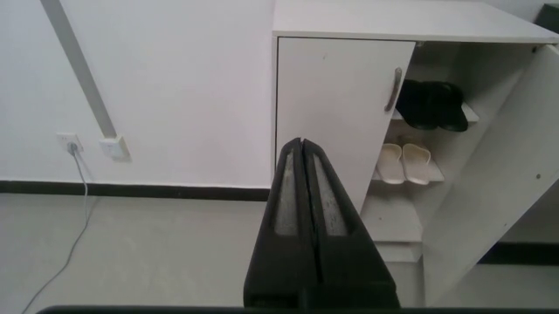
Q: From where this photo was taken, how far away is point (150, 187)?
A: 112 centimetres
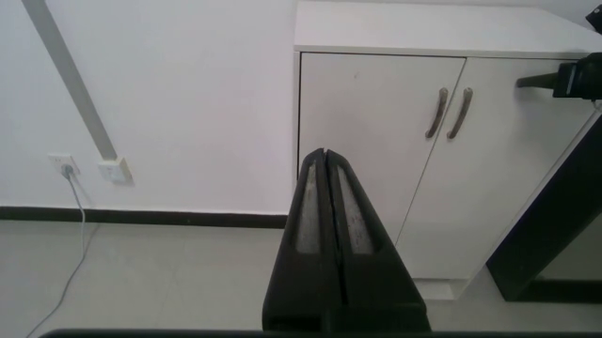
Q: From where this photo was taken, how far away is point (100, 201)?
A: 105 centimetres
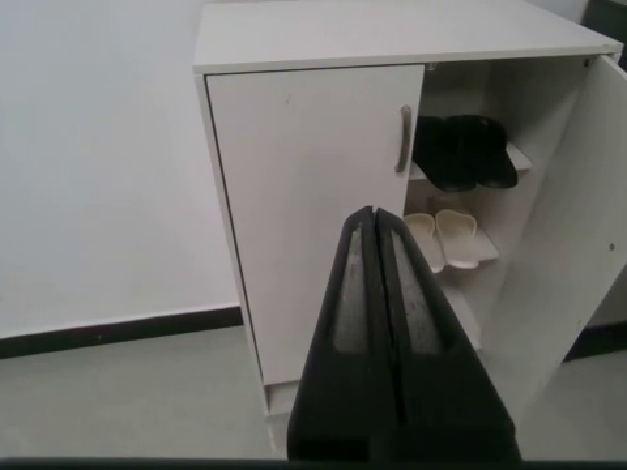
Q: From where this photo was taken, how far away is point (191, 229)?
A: 90 centimetres
